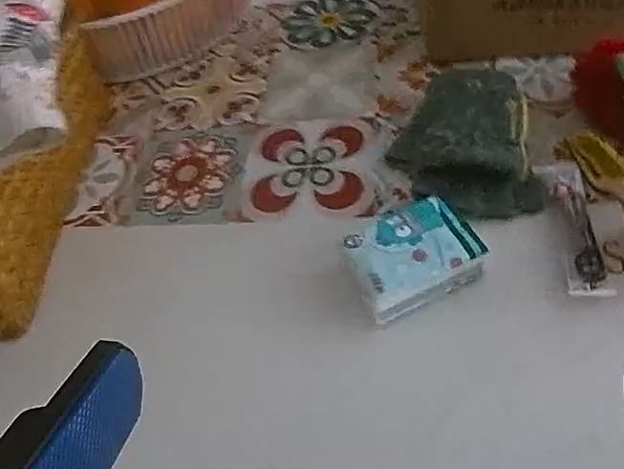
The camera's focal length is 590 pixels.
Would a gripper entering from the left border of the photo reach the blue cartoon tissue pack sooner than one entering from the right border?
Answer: no
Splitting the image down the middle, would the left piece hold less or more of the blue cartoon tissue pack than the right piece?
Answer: less
